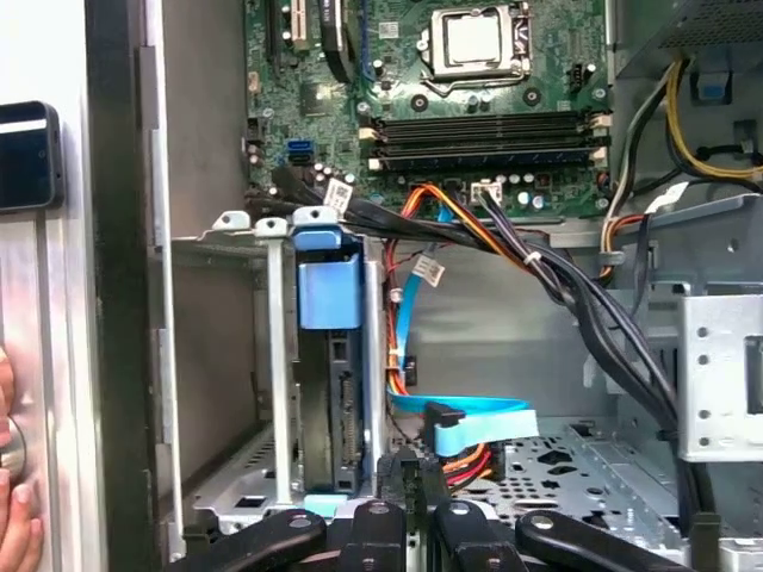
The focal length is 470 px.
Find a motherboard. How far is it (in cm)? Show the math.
Position in the image: (385, 98)
Edges: (248, 110), (609, 110)
Span in pixels = 609 - 248 = 361 px
Real span: about 24.1 cm
Depth = focal length * real span / span in pixels = 470 * 24.1 / 361 = 31.4 cm
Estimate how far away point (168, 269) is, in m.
0.180
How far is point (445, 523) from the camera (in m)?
0.106
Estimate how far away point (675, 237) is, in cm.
23.2
